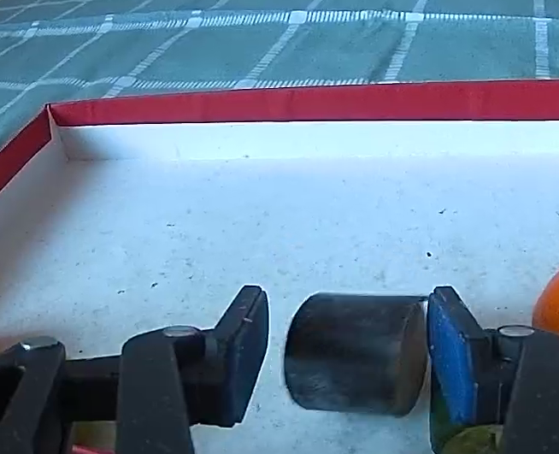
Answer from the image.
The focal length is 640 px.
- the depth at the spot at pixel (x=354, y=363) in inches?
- approximately 5.9 in
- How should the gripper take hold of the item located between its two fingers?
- Close both fingers evenly around its sides.
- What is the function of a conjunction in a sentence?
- A conjunction connects words, phrases or clauses.
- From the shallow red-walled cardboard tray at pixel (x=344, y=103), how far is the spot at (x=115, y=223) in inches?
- approximately 4.7 in
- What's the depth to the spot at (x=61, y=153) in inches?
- approximately 13.3 in
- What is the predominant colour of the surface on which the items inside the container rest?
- White
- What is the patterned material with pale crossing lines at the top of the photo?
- A checked cloth
